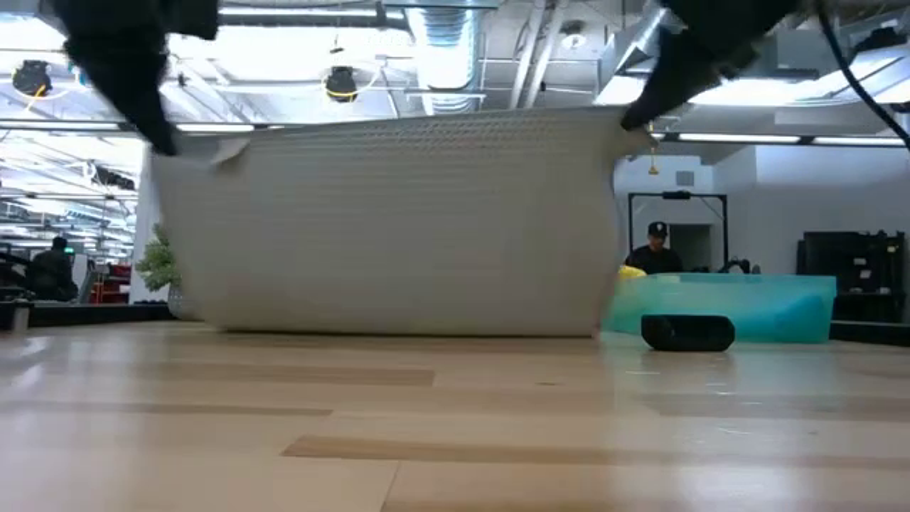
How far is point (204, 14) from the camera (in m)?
0.37
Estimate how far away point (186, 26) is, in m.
0.39
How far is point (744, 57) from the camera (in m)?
0.38
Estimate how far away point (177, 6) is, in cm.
36.0
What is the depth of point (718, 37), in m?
0.27
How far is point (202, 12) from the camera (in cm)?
37.0
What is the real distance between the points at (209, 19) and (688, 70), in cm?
37.6
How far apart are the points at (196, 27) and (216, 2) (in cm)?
3.4
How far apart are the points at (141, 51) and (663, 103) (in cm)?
39.5
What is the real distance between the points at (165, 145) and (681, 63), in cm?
41.4
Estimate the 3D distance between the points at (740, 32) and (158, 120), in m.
0.42
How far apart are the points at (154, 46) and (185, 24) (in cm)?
5.4
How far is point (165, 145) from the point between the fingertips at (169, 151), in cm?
0.8
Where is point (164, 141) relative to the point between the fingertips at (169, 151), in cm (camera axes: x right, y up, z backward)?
0.1, 0.6, 0.9
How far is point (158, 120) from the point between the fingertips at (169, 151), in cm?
2.7
